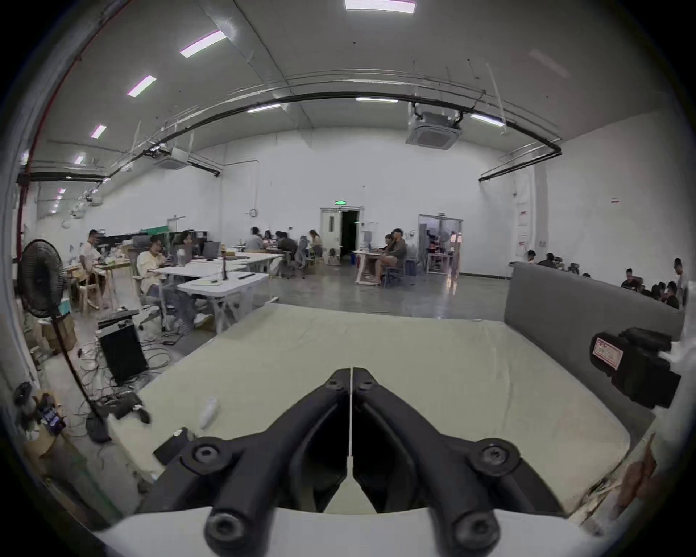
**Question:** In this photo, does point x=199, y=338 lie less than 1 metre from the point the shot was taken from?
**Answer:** nope

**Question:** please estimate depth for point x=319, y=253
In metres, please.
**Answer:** 5.57

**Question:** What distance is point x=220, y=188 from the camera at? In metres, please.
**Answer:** 7.12

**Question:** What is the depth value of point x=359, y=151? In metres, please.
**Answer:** 6.55

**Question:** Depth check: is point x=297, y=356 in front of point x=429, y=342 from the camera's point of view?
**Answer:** yep

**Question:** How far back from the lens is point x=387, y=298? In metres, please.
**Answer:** 3.75

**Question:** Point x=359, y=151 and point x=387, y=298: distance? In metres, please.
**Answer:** 5.73

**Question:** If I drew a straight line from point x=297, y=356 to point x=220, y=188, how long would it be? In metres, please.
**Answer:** 9.09

